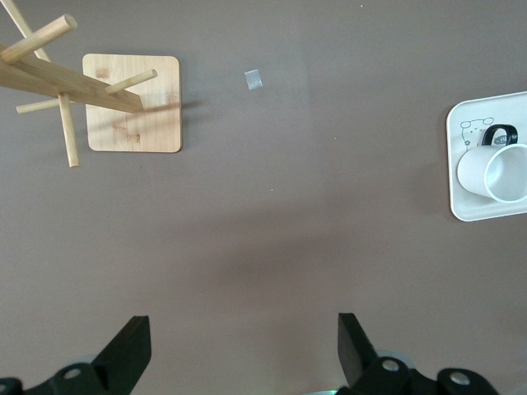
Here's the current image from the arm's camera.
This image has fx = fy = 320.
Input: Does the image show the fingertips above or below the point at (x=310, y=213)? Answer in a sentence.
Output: The fingertips appear below the point at (x=310, y=213) in the image.
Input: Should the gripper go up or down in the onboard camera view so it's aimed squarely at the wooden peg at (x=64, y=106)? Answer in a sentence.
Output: Go up to aim at the wooden peg at (x=64, y=106).
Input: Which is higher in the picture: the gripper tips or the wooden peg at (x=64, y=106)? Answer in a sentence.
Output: In the picture, the wooden peg at (x=64, y=106) appears higher than the gripper tips.
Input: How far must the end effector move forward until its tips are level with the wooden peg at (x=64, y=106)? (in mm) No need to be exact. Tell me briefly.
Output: Around 180 millimeters forward.
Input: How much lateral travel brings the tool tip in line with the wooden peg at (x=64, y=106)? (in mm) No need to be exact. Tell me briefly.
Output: Something like 201 millimeters left.
